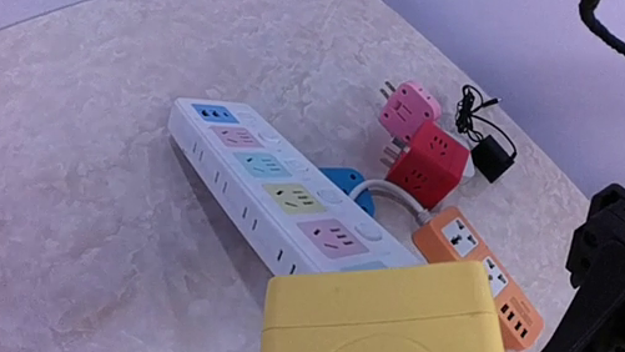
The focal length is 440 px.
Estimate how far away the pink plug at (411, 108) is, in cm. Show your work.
Actual span: about 6.6 cm
Opposite edges: (388, 130), (430, 92)
Apparent span = sqrt((430 - 388)^2 + (130 - 92)^2) = 57 px
Distance = focal length * actual span / apparent span = 440 * 6.6 / 57 = 50.9 cm
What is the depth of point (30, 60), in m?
0.32
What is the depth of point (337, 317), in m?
0.10
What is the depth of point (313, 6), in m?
0.59
